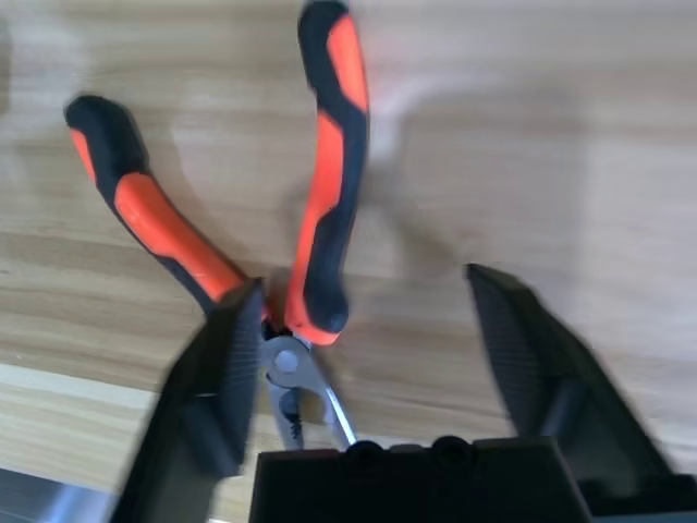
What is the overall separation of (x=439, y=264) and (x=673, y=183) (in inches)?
2.85

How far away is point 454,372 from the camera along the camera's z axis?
153 mm

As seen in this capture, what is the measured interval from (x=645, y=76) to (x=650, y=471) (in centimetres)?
11.0

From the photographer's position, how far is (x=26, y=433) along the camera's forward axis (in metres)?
0.196

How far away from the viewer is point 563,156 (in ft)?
0.426

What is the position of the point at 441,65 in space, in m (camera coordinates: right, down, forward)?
(0.031, -0.060, 0.131)

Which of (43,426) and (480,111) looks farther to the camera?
(43,426)

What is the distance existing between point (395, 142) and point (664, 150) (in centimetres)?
7.9

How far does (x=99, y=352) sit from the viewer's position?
0.181 m

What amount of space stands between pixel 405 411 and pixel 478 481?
0.341ft

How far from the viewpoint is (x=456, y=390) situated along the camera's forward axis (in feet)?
0.508

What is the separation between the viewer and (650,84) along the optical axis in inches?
4.77

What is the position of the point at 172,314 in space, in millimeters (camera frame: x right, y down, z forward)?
(-68, 21, 170)

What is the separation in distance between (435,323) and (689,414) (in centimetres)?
8.8

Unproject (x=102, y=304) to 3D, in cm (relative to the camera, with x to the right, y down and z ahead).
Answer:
(-9.9, 1.8, 17.6)

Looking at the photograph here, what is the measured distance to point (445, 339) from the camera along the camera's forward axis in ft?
0.496

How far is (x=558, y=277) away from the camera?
138 millimetres

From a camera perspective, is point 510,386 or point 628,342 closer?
point 510,386

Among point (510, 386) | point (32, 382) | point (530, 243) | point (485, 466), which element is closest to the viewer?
point (485, 466)

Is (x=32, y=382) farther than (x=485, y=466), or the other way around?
(x=32, y=382)

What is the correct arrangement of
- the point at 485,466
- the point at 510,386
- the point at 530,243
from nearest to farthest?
the point at 485,466 → the point at 510,386 → the point at 530,243

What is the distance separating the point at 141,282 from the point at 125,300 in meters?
0.011

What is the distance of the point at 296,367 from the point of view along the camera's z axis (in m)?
0.155
